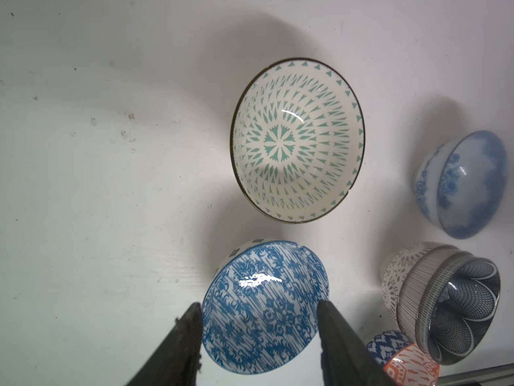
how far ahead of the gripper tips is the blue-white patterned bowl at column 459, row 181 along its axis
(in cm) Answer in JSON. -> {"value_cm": 20.6}
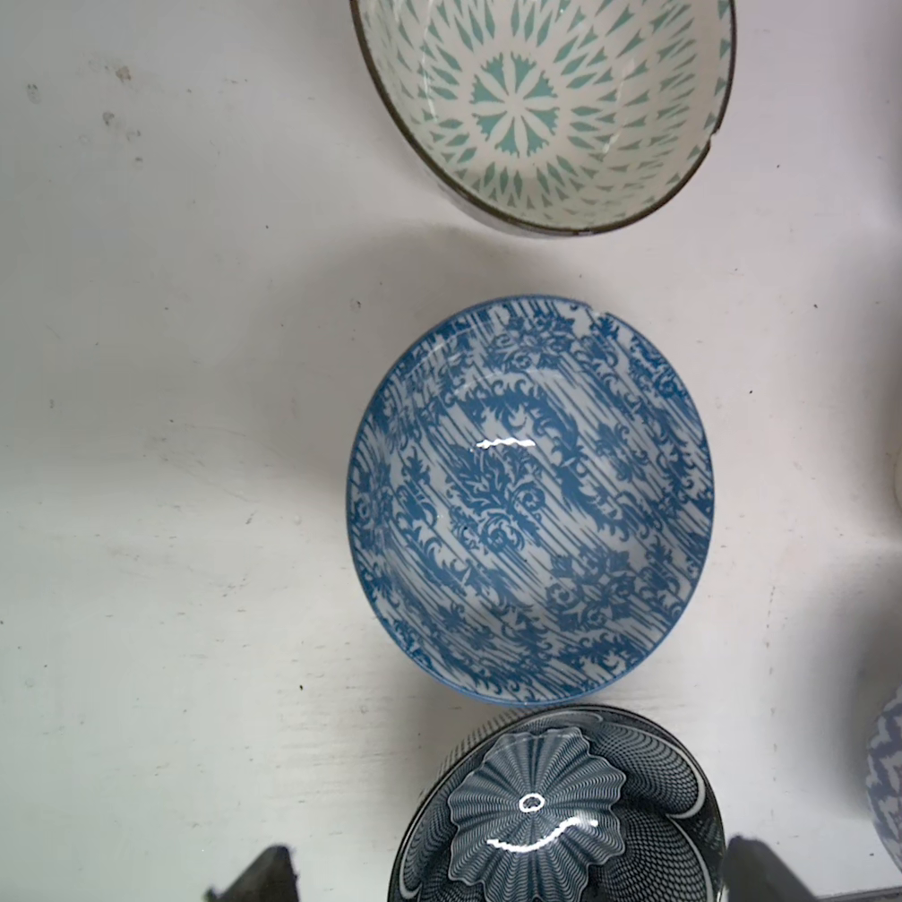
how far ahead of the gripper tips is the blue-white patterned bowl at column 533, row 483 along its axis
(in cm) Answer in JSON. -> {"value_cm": 15.4}
